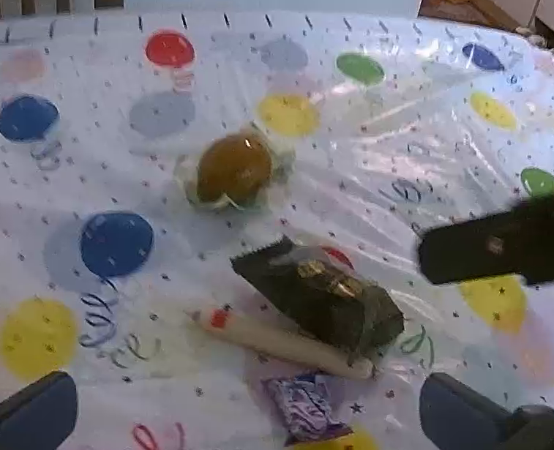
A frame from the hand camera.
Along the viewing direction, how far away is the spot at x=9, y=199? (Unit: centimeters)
28.1
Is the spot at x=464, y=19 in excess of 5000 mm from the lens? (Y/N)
N
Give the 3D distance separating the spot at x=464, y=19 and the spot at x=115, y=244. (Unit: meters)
2.621
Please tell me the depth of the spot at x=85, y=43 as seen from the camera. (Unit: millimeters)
404
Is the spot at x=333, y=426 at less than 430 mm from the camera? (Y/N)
Y
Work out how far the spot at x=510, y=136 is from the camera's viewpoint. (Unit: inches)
15.8
